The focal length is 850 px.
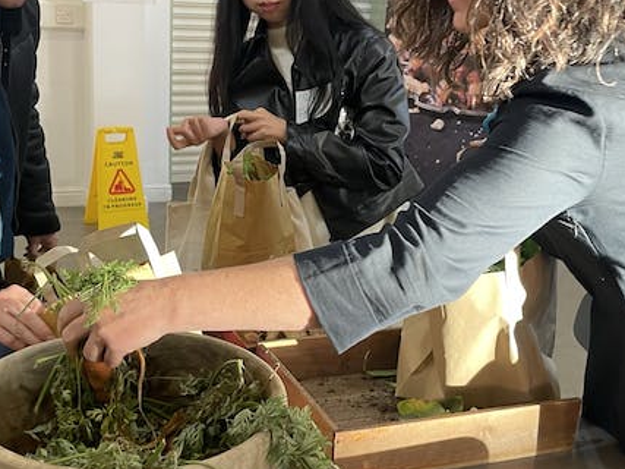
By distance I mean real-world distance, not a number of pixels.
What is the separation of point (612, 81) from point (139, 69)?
15.3 feet

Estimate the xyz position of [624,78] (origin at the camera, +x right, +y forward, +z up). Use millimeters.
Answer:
(382, 1067, 192)

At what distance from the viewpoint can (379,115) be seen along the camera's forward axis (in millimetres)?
2138

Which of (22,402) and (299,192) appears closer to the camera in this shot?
(22,402)

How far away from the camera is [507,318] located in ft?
4.27

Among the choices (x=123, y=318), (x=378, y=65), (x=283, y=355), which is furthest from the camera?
(x=378, y=65)

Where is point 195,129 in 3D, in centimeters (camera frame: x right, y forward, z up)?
(-28, 200, 25)

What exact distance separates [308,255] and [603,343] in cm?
63

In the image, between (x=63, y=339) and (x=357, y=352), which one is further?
(x=357, y=352)

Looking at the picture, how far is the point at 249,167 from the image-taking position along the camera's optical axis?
1819mm

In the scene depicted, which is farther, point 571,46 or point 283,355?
point 283,355

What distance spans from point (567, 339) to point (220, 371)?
3102 mm

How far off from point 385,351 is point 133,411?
59 cm

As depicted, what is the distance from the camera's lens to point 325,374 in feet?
4.82

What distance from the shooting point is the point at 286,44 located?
7.13ft

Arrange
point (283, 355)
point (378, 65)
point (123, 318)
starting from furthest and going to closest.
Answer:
point (378, 65) > point (283, 355) > point (123, 318)

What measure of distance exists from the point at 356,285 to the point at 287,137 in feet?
3.55

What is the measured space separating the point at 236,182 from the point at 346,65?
1.73 feet

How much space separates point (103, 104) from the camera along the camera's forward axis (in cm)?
536

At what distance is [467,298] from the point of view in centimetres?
128

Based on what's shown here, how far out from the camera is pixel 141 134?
5.58m

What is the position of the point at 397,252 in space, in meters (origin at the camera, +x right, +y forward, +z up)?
(0.10, 1.00, -0.02)

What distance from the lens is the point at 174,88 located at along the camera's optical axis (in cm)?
615
